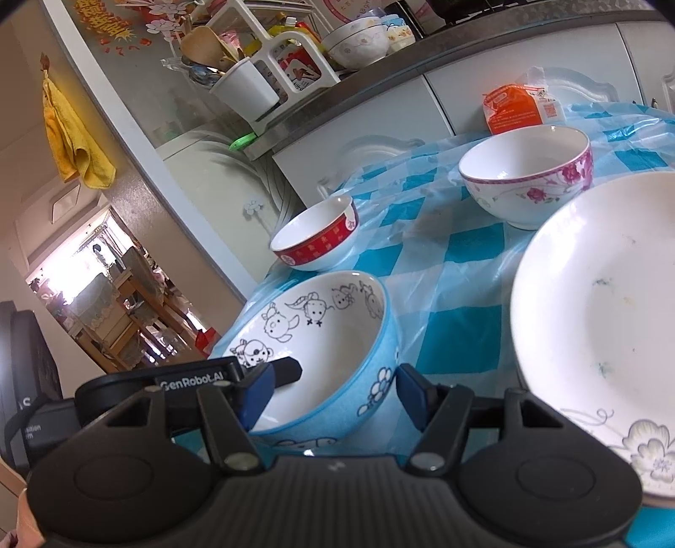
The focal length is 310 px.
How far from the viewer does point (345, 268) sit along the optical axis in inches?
14.07

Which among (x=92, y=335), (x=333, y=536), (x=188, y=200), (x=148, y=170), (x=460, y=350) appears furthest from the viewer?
(x=92, y=335)

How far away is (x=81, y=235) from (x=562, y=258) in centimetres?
499.1

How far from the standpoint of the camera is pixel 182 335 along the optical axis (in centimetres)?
268.9

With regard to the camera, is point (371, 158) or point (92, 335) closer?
point (371, 158)

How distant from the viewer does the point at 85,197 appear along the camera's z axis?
3.162 meters

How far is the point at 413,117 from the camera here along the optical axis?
514 mm

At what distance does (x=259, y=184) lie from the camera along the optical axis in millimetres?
775

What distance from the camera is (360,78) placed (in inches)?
18.70

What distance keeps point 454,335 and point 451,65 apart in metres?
0.490

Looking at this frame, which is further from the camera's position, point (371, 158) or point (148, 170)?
point (371, 158)

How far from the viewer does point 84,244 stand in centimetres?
332.0

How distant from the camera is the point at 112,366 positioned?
6.627 ft

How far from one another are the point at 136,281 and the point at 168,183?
7.717 ft

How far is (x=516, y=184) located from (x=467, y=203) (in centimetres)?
13.5

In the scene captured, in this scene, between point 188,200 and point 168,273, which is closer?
point 188,200

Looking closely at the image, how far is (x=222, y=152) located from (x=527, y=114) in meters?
0.667

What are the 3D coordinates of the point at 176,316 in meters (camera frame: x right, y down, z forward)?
(-1.508, 0.207, 2.696)

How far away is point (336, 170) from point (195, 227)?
328mm

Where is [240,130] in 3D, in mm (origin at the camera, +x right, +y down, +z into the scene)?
(-253, -432, 724)

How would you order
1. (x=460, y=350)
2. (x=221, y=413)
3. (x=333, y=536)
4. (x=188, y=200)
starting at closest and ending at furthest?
(x=333, y=536)
(x=221, y=413)
(x=460, y=350)
(x=188, y=200)

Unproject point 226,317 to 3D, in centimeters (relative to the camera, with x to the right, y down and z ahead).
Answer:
(-27.5, 5.8, 75.7)

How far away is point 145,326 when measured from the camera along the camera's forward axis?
7.945 ft
